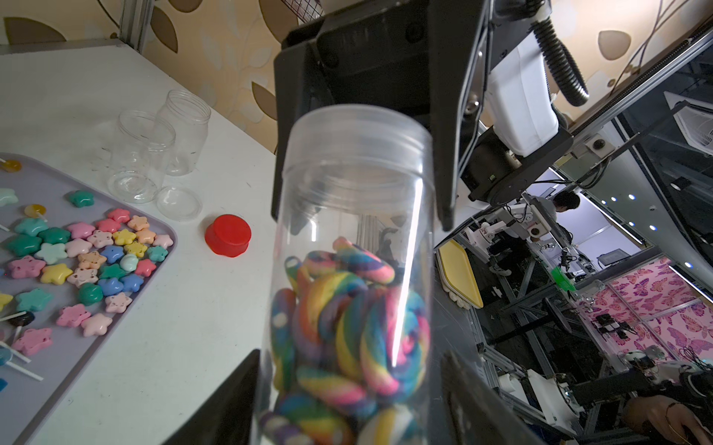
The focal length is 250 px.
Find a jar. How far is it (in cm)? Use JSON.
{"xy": [184, 110], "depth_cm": 39.2}
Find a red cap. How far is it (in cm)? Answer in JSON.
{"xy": [228, 234], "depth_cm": 42.4}
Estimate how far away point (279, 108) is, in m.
0.123
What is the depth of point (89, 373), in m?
0.257
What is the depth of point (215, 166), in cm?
53.3
